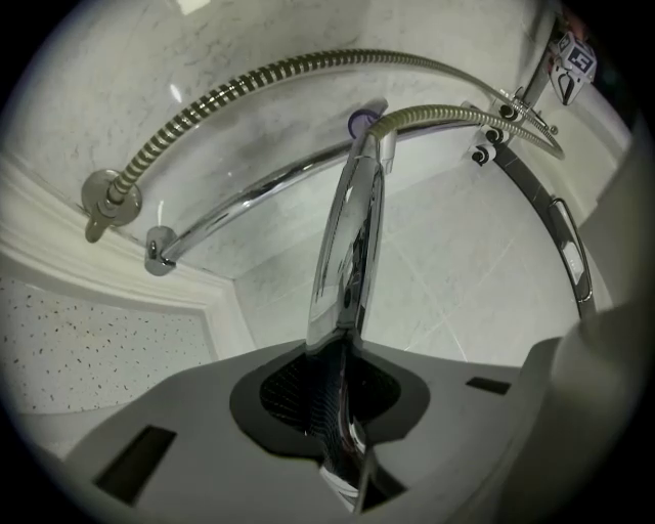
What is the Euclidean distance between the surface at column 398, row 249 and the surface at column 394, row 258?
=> 1.0 in.
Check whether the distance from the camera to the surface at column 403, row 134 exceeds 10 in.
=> No.
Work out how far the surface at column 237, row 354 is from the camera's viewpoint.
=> 10.6 in.
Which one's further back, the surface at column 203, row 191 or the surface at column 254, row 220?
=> The surface at column 254, row 220.
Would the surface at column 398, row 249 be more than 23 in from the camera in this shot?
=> No.
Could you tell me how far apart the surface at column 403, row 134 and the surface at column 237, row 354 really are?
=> 18.6 in.
